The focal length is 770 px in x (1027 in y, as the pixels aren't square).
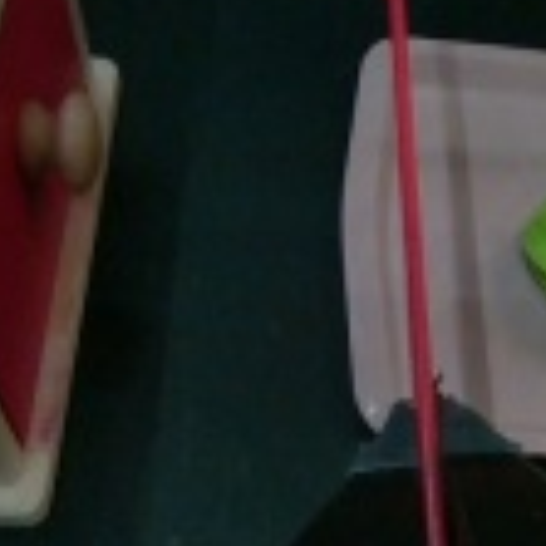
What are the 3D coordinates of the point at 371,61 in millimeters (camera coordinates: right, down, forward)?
(43, -68, 334)

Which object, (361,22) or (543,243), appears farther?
(361,22)

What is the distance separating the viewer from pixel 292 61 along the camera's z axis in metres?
0.35

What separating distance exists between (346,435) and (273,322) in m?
0.04

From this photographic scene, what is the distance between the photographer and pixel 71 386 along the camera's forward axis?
284 mm

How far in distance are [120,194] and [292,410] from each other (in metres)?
0.10

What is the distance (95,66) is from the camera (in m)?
0.33

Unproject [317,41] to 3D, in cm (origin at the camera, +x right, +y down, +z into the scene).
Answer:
(2.1, -7.9, 35.6)

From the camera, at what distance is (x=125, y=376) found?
0.28 metres

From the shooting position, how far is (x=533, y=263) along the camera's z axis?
0.911ft

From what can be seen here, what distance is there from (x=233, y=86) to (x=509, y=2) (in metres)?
0.14

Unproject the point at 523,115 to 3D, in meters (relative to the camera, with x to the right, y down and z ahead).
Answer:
(0.112, -0.053, 0.334)

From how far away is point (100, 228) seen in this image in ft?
1.02

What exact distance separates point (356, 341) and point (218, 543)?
7.0 cm

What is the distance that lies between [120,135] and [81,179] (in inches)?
3.34

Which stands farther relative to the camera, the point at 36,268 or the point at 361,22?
the point at 361,22

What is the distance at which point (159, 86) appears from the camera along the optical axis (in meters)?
0.34

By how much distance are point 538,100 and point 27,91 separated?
21.1 cm

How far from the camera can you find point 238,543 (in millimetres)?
257

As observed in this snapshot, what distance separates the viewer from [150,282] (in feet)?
0.99
